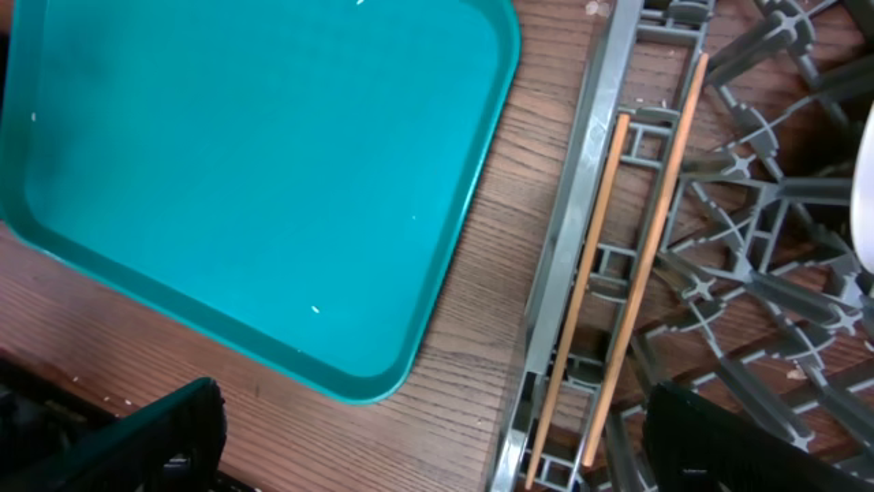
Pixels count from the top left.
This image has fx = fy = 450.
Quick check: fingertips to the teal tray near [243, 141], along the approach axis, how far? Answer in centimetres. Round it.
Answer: 27 centimetres
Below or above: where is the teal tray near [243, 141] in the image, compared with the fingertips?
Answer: above
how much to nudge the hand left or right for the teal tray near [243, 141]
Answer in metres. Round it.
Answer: 0.15 metres to the left
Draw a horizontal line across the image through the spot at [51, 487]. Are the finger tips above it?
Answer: yes
